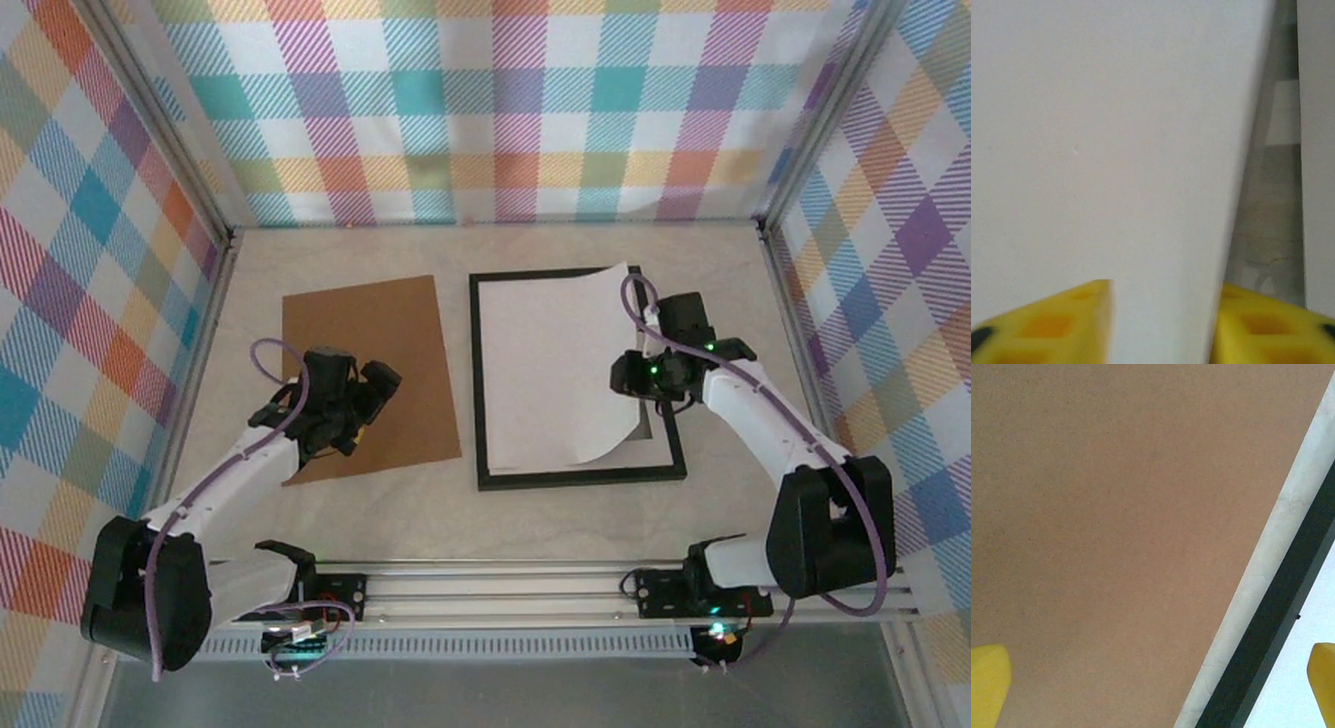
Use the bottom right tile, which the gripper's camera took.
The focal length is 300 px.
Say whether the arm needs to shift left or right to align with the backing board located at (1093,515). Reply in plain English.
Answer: From the hand's current position, the backing board located at (1093,515) is to the left.
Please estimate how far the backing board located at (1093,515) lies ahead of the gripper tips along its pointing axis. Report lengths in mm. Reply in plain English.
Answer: The forward offset of the backing board located at (1093,515) from the gripper's fingertips along the approach axis is 78 millimeters.
